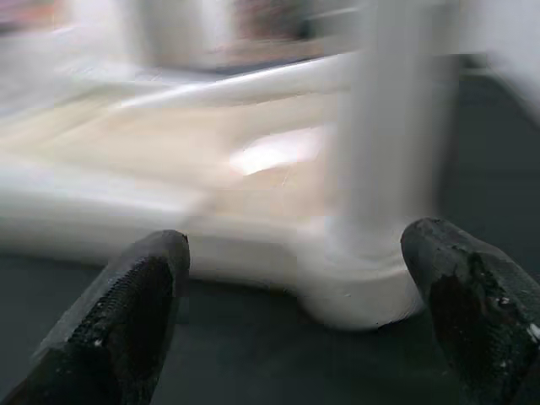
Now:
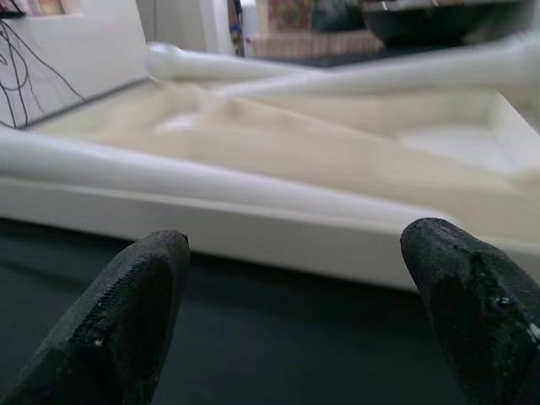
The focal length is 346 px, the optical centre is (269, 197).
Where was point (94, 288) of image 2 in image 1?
on the gripper
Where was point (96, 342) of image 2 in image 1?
on the gripper
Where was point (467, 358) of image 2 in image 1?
on the gripper
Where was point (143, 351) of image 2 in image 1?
on the gripper
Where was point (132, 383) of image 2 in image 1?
on the gripper
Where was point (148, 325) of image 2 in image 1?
on the gripper
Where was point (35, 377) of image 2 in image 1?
on the gripper
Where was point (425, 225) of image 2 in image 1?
on the gripper
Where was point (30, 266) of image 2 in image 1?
out of view
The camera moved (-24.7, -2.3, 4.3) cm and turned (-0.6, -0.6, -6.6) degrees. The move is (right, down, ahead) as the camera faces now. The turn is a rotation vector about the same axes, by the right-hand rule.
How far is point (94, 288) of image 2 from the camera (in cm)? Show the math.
Match in image 1: it moves with the camera, so can't triangulate
Depth ≈ 6.7 cm
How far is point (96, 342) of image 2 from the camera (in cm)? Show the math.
Match in image 1: it moves with the camera, so can't triangulate
Depth ≈ 5.9 cm
